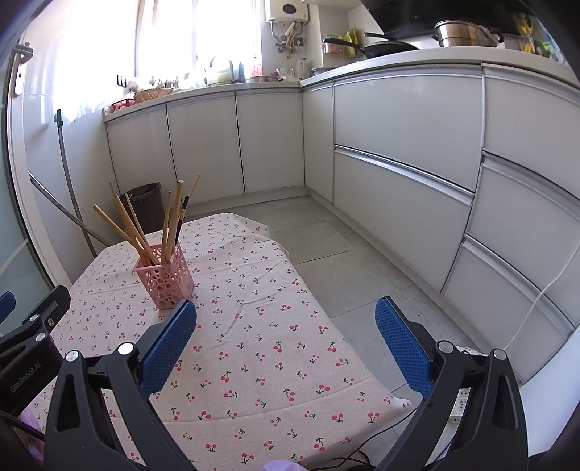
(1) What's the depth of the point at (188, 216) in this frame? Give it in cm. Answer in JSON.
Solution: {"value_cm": 132.0}
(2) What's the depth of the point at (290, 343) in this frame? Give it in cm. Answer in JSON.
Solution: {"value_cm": 29.7}
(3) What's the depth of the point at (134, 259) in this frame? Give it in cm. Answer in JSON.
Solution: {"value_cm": 48.3}
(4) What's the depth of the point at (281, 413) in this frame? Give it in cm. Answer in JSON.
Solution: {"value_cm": 20.5}
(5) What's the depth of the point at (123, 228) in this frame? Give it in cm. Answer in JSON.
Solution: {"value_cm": 105.5}
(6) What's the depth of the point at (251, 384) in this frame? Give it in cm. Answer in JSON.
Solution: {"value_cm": 24.0}
